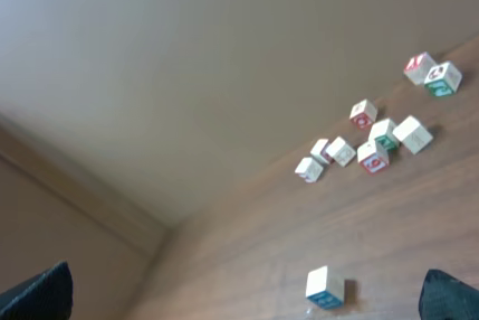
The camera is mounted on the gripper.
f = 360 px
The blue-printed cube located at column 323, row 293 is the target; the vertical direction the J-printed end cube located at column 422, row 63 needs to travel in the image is down.
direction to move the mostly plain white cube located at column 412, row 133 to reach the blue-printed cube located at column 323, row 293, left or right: left
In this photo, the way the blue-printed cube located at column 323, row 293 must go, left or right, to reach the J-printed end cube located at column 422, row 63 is right.
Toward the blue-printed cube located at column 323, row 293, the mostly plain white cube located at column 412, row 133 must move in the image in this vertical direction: down.
